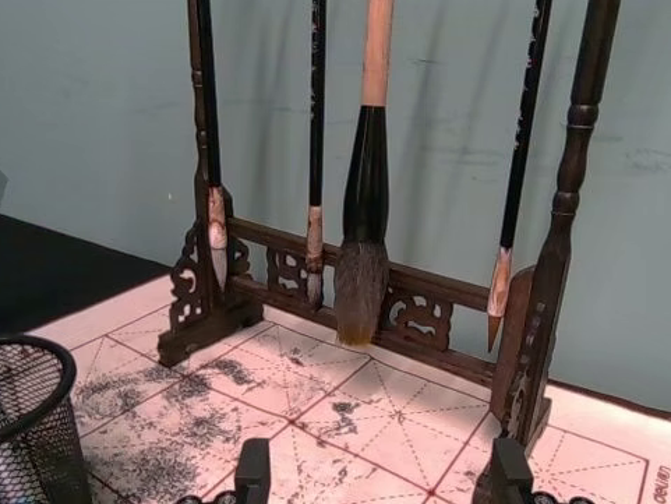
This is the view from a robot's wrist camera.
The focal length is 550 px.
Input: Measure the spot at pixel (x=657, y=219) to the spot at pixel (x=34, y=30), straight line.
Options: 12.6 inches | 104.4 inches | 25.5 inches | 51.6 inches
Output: 25.5 inches
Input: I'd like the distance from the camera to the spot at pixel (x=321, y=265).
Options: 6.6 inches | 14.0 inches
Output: 14.0 inches
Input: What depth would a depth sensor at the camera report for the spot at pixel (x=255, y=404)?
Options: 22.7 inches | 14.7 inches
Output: 14.7 inches
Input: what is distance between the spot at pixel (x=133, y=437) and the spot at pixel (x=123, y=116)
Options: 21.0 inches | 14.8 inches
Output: 14.8 inches
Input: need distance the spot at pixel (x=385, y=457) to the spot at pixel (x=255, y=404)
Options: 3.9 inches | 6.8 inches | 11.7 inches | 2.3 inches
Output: 3.9 inches
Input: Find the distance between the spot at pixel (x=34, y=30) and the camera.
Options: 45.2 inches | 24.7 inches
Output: 24.7 inches
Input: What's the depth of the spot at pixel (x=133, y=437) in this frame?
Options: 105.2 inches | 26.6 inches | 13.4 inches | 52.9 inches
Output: 13.4 inches
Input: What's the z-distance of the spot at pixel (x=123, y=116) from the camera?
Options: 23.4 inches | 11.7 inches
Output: 23.4 inches
